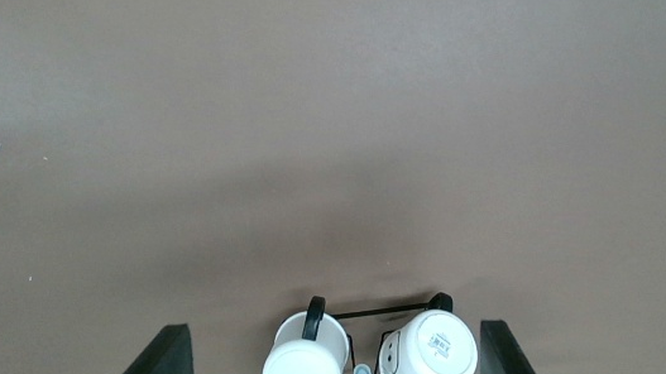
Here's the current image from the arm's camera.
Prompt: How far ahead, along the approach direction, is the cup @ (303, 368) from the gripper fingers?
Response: 337 millimeters

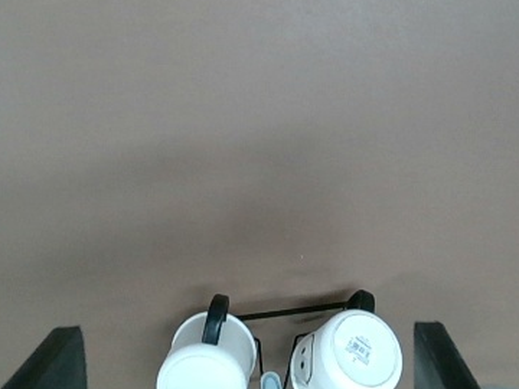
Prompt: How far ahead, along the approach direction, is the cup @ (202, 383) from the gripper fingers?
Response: 336 millimeters

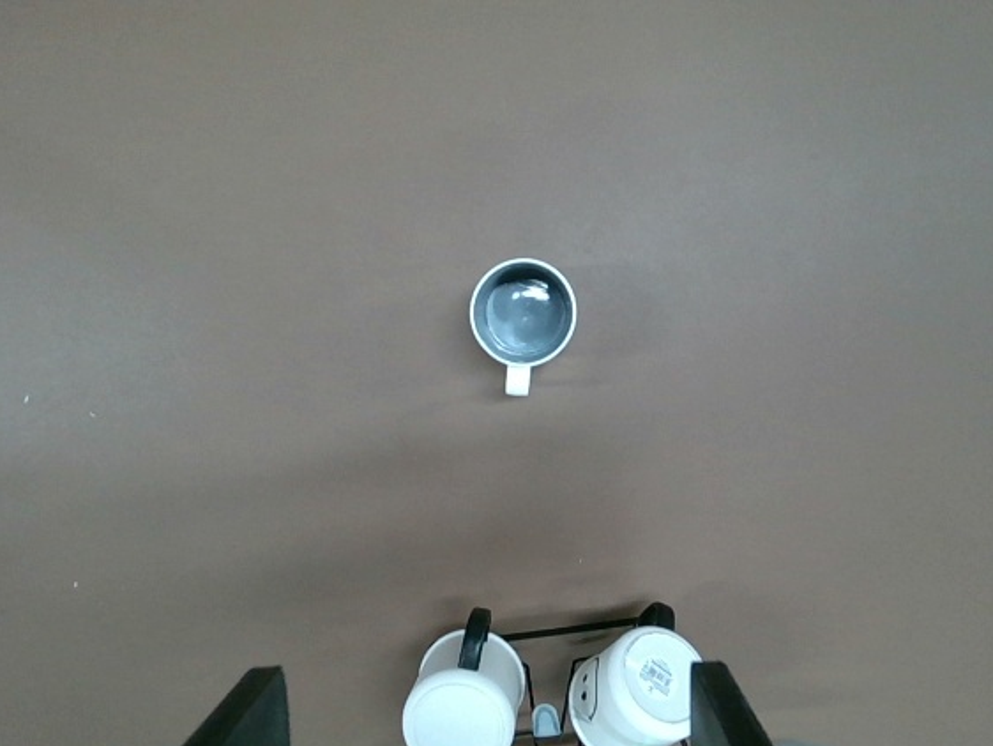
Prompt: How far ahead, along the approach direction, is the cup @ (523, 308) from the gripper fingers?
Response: 431 millimeters

